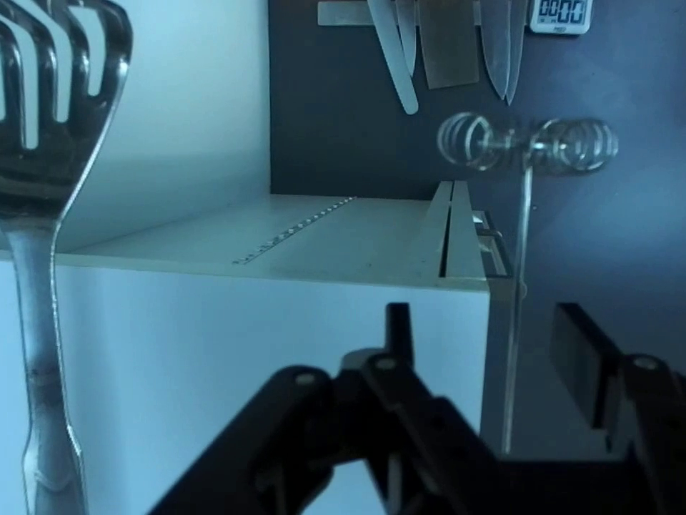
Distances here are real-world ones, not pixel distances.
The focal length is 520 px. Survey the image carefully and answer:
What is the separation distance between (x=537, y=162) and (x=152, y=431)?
2.281 ft

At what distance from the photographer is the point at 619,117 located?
0.759 metres

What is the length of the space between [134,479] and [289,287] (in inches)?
5.35

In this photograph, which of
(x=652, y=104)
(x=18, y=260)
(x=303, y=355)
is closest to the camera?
(x=18, y=260)

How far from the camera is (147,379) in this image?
264mm

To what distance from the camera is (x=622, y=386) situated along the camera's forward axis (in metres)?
0.120

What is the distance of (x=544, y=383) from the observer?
2.872 ft

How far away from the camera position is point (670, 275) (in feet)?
2.624

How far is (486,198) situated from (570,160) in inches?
5.36

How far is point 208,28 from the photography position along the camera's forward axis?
2.074ft

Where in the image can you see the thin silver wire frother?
(522, 228)

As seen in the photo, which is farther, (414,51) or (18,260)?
(414,51)

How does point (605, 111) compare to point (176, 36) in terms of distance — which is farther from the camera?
point (605, 111)

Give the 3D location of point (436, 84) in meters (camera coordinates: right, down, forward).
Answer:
(0.144, -0.264, 0.792)

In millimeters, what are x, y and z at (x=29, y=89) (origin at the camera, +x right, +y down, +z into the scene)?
(-104, -56, 183)

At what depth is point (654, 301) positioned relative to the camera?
814mm

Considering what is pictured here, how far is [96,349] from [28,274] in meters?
0.089

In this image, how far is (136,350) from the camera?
0.261 metres
